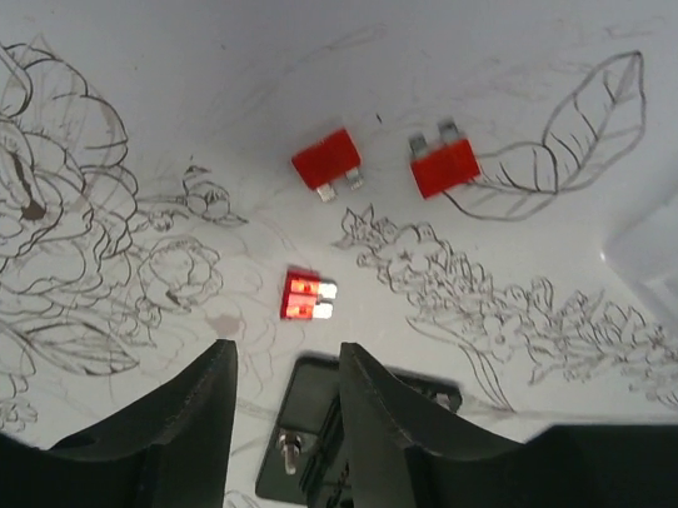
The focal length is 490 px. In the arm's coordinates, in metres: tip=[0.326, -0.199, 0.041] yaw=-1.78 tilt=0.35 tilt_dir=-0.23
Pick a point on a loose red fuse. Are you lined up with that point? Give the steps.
Loose red fuse: pixel (308, 294)
Spot straight below the gripper: (274, 292)
Error right in the image: about 0.012 m
Error up in the image: about 0.001 m
Image right, in the arm's axes = (cos(yaw), sin(yaw)) = (cos(-1.78), sin(-1.78)) = (-0.208, -0.978)
Image up, in the arm's axes = (-sin(yaw), cos(yaw)) = (0.978, -0.208)
Move = error right * image right + error up * image up = 0.012 * (-0.208, -0.978) + 0.001 * (0.978, -0.208) = (-0.002, -0.012) m
New position = tip + move = (0.326, -0.199) + (-0.002, -0.012) = (0.324, -0.211) m
Length of the move = sqrt((-0.002)^2 + (-0.012)^2) = 0.012 m
Lined up (within 0.02 m)? 0.012 < 0.02, so yes
